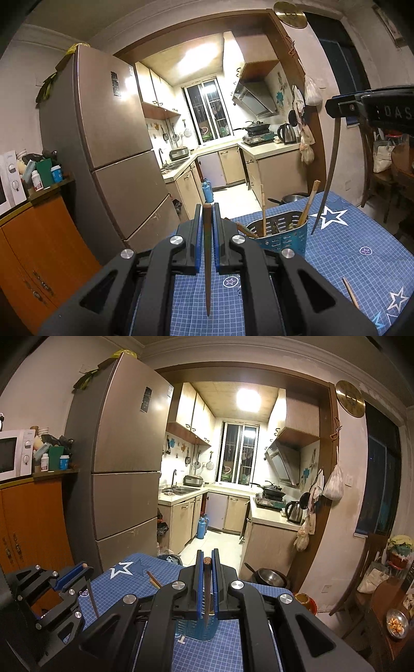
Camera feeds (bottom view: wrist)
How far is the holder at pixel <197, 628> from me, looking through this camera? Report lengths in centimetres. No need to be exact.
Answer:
Maybe 33 centimetres.
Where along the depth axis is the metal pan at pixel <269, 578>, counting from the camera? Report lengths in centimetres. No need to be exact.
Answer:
138 centimetres from the camera.
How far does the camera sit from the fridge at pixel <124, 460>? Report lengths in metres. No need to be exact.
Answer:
That's 0.76 metres.
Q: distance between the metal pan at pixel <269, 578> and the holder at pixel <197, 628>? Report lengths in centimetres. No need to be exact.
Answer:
Around 127 centimetres, point to point.
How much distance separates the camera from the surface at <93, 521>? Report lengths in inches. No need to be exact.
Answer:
The camera is 26 inches from the surface at <93, 521>.
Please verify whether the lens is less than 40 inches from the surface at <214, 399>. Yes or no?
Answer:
No.
